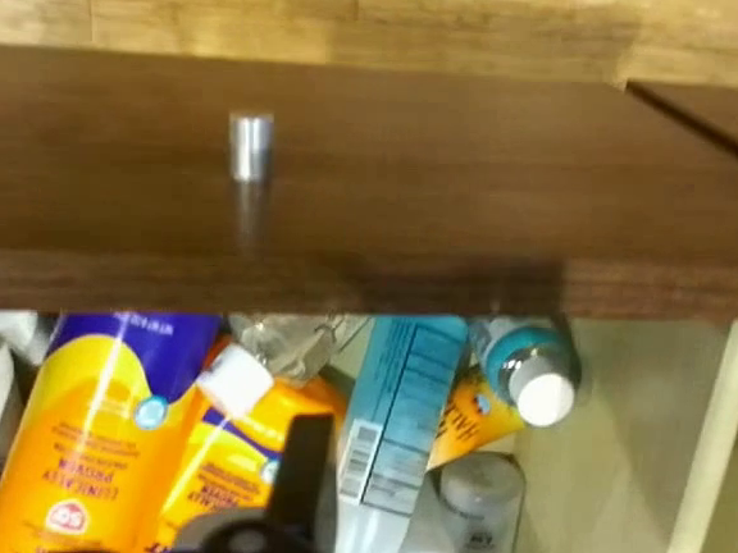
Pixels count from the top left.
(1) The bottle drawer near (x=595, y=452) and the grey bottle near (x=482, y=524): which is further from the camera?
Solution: the grey bottle
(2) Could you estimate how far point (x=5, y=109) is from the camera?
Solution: 0.307 meters
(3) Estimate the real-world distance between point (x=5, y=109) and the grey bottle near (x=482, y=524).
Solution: 0.256 meters
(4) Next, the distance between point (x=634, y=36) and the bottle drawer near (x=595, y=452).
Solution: 0.968 meters
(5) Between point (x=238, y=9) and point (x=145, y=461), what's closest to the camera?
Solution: point (x=145, y=461)
